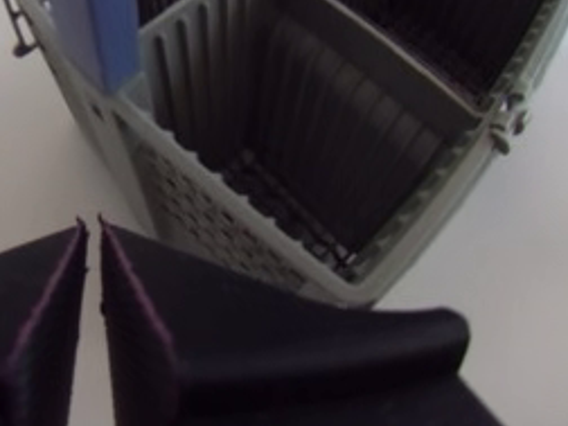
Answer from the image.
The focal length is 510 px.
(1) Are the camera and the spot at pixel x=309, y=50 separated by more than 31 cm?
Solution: no
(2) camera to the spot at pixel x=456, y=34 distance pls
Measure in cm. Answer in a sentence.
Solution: From the viewpoint of this photo, the spot at pixel x=456, y=34 is 21.8 cm away.
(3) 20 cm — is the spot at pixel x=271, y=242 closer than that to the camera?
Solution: yes
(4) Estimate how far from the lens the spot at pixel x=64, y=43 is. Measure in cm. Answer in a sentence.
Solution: Along the camera's viewing axis, the spot at pixel x=64, y=43 is 9.5 cm out.
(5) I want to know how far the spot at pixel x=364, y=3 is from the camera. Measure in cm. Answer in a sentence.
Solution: The camera is separated from the spot at pixel x=364, y=3 by 19.9 cm.
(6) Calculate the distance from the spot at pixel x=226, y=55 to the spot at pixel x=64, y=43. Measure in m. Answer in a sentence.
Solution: The Euclidean distance from the spot at pixel x=226, y=55 to the spot at pixel x=64, y=43 measures 0.056 m.
